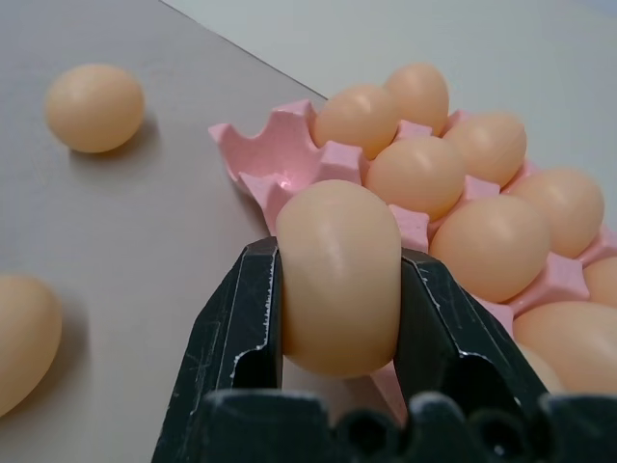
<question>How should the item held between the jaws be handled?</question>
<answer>Gently, with light and even pressure.</answer>
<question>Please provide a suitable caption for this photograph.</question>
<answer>A black gripper grasps an egg beside a pink egg carton.</answer>
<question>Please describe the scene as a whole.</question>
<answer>A dark gripper holds a pale orange egg in front of a pink carton that contains several similar eggs. Two more eggs lie loose on the grey surface to the left. At least one compartment of the carton is empty.</answer>
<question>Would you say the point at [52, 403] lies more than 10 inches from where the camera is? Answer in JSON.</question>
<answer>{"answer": false}</answer>
